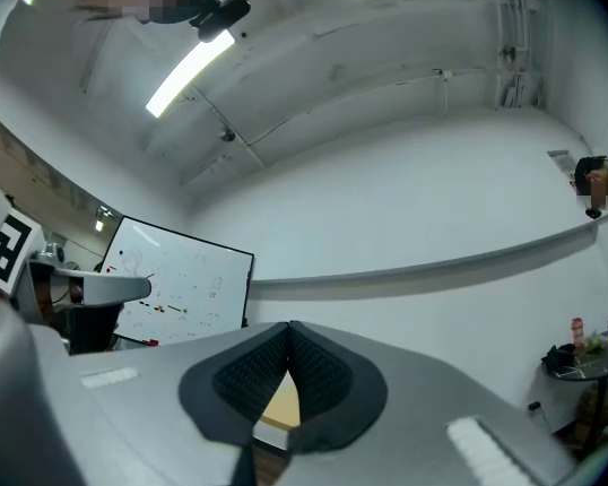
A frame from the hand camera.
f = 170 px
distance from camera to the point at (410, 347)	33.9 in.
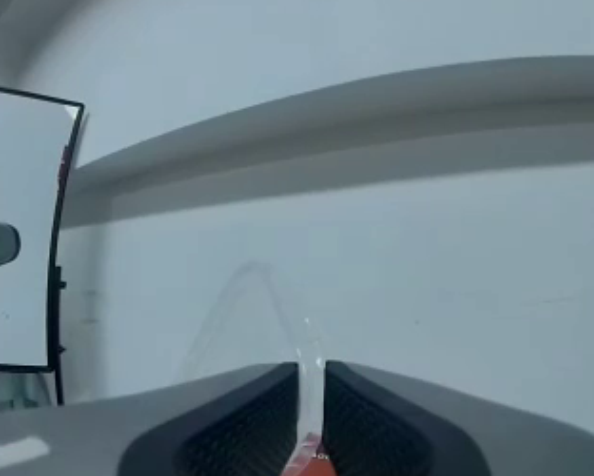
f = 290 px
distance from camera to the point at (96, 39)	39.4 in.
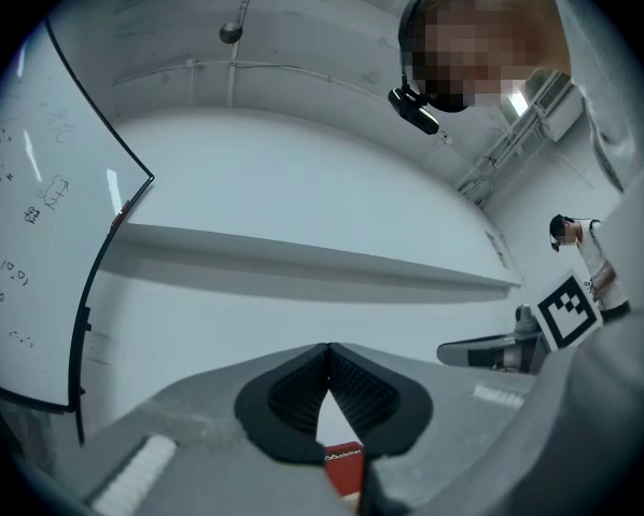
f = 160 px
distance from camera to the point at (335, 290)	26.7 in.
